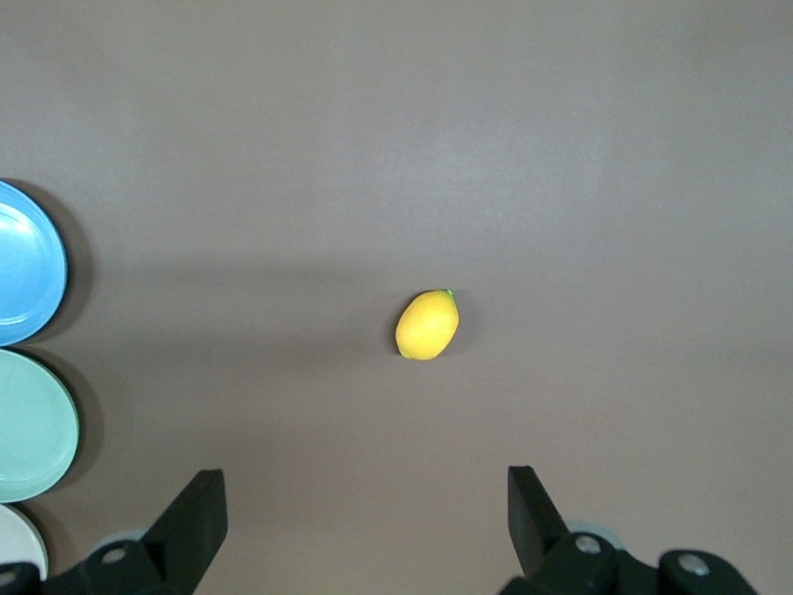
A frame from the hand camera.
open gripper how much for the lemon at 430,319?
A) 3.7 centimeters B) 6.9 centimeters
B) 6.9 centimeters
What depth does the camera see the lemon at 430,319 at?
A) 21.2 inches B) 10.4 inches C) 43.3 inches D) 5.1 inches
A) 21.2 inches
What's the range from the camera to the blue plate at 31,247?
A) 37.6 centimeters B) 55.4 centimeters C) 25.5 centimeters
B) 55.4 centimeters
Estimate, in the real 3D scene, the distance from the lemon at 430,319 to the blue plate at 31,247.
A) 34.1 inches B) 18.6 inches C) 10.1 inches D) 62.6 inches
B) 18.6 inches
